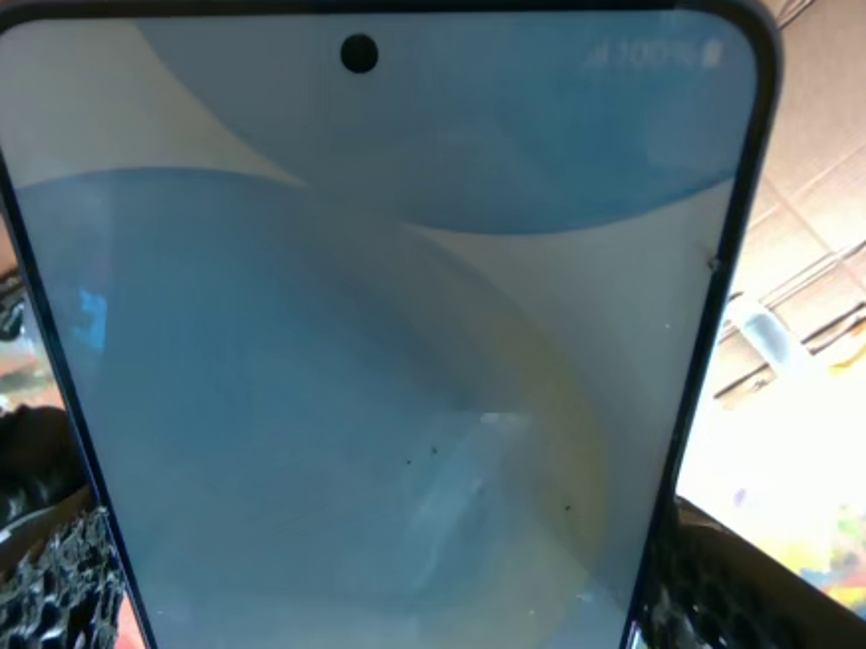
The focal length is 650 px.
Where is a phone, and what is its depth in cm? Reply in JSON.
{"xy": [378, 199], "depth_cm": 6.4}
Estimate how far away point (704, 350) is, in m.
0.070
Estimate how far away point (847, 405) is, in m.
0.998
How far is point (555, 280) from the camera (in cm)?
6.7
